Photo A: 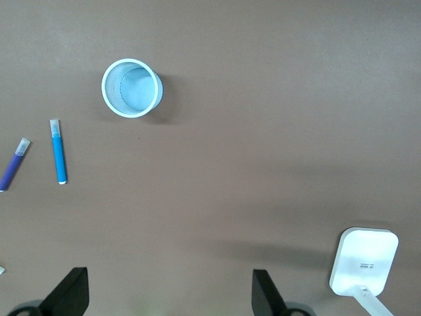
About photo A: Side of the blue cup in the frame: left.
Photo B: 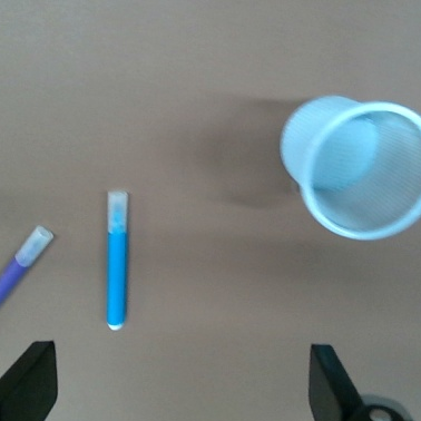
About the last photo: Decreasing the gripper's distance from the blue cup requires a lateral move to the right.
